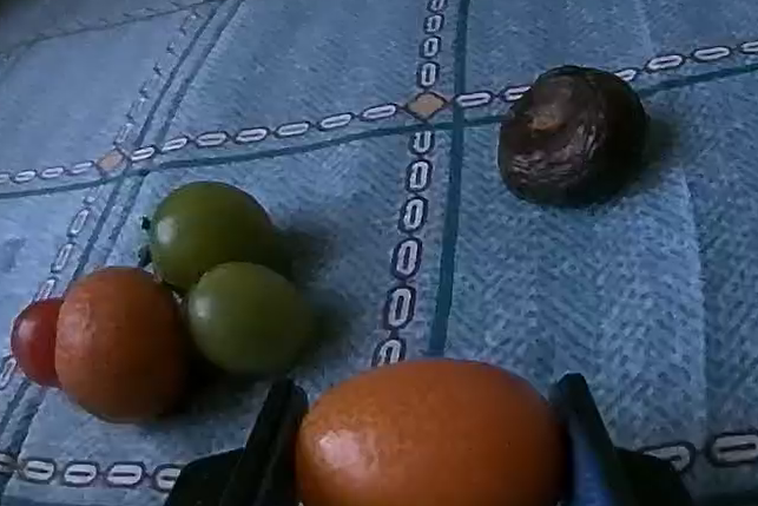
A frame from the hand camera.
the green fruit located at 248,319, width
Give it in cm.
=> Maybe 3.0 centimeters.
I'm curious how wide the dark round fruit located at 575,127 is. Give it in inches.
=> I'd put it at 1.6 inches.
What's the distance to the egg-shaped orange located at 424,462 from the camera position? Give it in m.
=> The egg-shaped orange located at 424,462 sits about 0.094 meters away.
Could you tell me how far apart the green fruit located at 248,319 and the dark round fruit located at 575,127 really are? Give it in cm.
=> I'd say 9.3 centimeters.
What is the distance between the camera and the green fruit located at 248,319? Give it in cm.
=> It's about 16.3 centimeters away.
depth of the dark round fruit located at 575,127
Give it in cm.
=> 18.0 centimeters or so.
